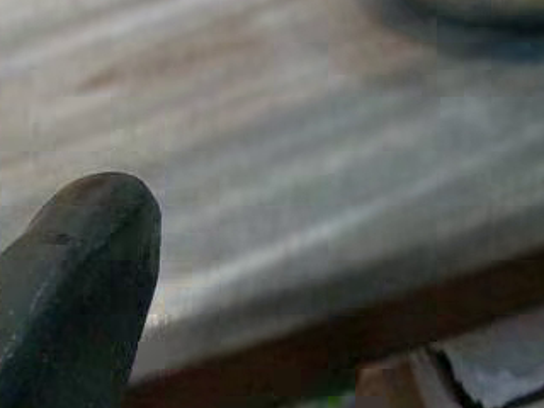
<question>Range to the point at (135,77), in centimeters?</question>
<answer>Roughly 23.1 cm from the viewpoint.</answer>
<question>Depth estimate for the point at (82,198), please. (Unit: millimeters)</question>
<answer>About 90 mm.</answer>
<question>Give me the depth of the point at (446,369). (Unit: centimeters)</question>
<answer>67.5 cm.</answer>
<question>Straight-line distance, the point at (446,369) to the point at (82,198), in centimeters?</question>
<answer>About 64.0 cm.</answer>
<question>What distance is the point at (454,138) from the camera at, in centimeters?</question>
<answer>The point at (454,138) sits about 17.2 cm away.</answer>
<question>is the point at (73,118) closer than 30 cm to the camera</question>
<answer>Yes.</answer>
